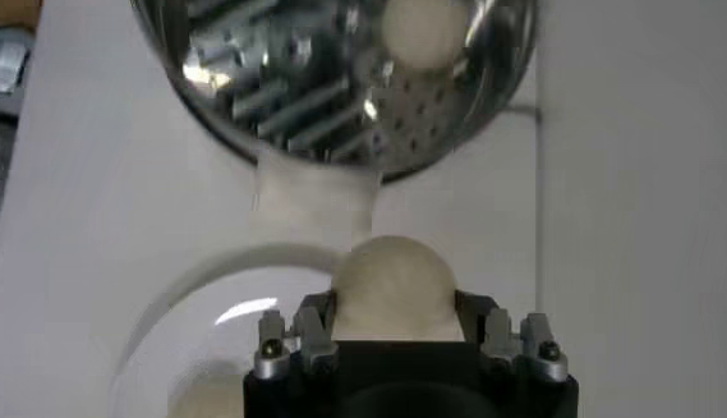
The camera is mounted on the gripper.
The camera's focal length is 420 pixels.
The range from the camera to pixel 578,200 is 486 millimeters.
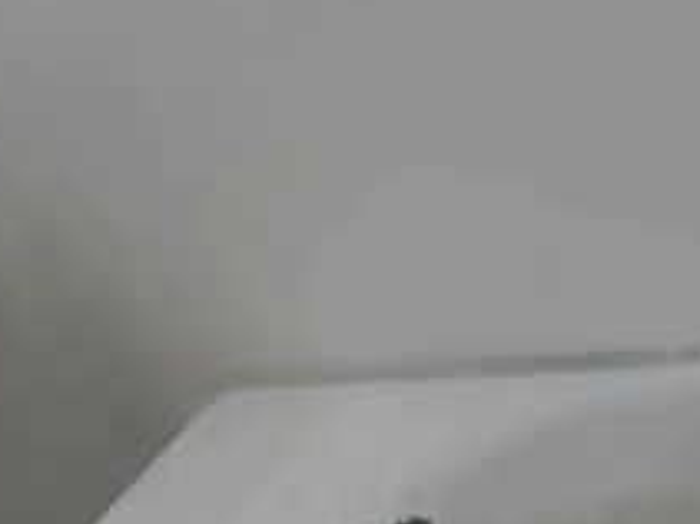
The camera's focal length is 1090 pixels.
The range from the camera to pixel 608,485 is 590 millimeters.
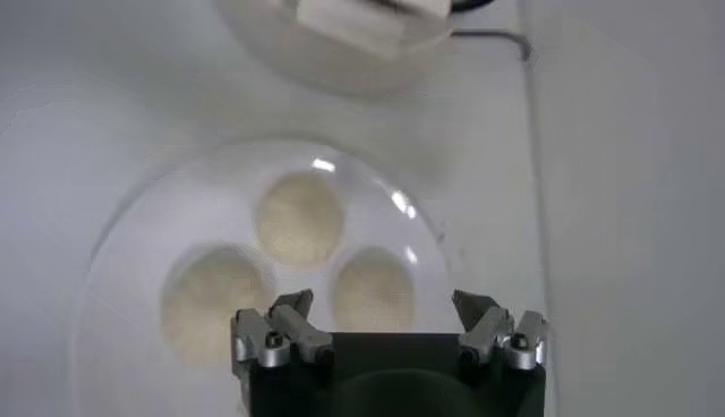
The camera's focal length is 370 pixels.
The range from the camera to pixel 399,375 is 137 millimeters.
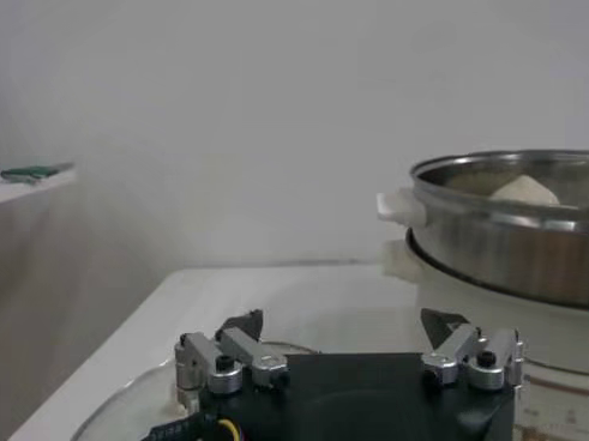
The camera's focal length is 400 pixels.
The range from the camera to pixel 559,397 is 283 millimeters.
